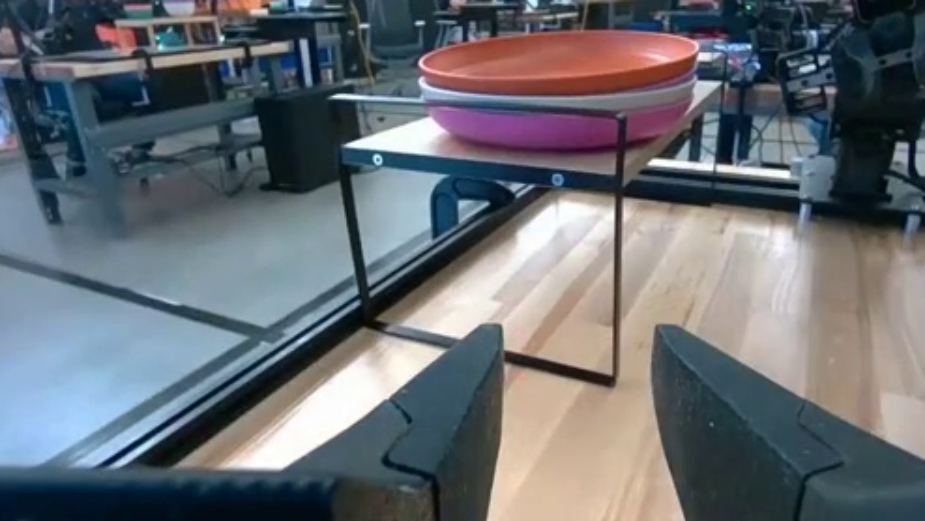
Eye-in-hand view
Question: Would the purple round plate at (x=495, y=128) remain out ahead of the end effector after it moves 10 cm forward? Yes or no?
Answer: Yes.

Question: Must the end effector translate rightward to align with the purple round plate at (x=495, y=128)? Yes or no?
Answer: No.

